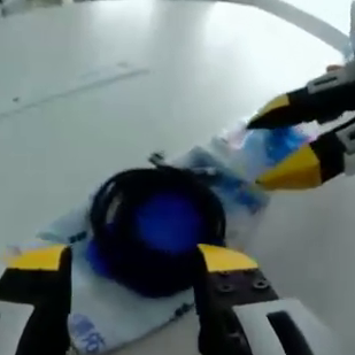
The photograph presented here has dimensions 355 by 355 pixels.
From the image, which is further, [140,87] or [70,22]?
[70,22]

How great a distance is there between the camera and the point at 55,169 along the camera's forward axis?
22.7 cm

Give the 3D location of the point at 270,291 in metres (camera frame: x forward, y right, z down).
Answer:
(0.086, 0.039, 0.046)

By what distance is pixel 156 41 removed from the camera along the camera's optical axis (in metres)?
0.509

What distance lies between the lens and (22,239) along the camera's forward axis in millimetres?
172

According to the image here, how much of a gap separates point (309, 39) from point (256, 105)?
1.264 meters

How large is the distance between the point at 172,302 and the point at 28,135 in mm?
235

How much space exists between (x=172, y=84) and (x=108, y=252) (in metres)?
0.300

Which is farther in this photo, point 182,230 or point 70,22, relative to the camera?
point 70,22

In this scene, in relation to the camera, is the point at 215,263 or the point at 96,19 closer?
the point at 215,263

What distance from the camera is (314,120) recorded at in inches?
7.86

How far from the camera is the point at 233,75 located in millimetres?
465

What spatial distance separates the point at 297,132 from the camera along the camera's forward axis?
0.336 metres

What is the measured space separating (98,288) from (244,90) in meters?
0.408

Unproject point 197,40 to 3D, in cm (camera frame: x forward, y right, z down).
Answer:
(57.2, 6.5, -35.5)

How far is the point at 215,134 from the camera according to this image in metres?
0.323

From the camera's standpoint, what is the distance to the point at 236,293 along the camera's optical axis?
8.7cm
